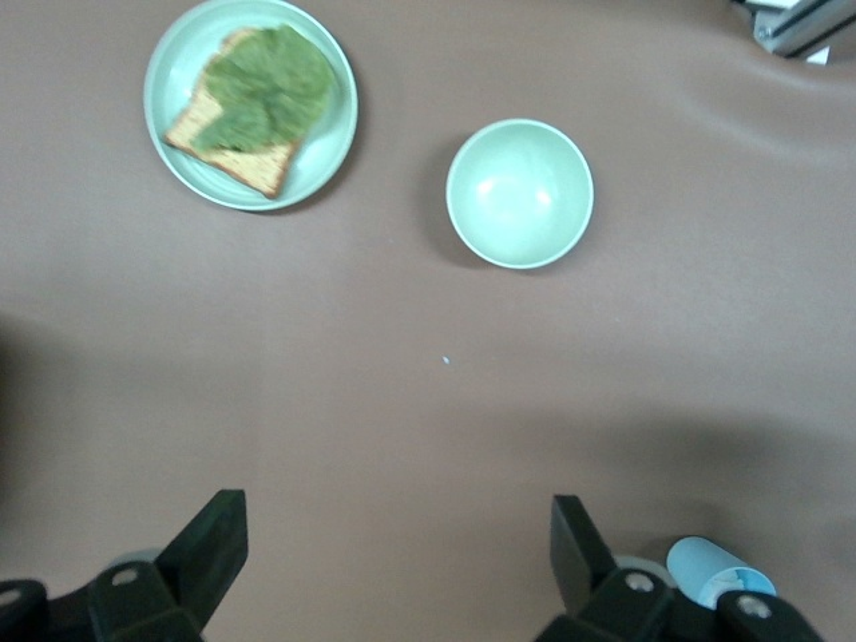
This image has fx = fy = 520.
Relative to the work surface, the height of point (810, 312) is 0 mm.
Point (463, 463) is 0 mm above the work surface.
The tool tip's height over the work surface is 380 mm.
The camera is 538 mm above the work surface.
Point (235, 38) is 17 mm above the work surface.
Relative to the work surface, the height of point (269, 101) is 30 mm.
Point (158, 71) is 17 mm above the work surface.
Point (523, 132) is 37 mm above the work surface.
